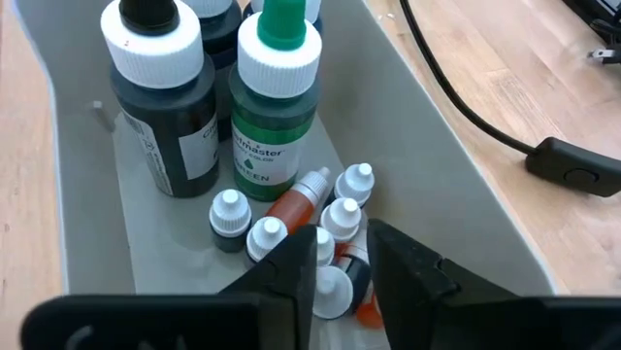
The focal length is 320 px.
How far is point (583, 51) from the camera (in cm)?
32.7
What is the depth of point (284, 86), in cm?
10.5
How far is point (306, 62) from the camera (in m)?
0.102
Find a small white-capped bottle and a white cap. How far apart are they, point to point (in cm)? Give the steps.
Small white-capped bottle: at (268, 231), depth ≈ 12.8 cm
White cap: at (158, 59), depth ≈ 9.5 cm
Offset across the image ≈ 6.5 cm
Depth offset = 12.8 − 9.5 = 3.3 cm
Distance = √(offset across the image² + depth offset²) = √(6.5² + 3.3²) = 7.3 cm
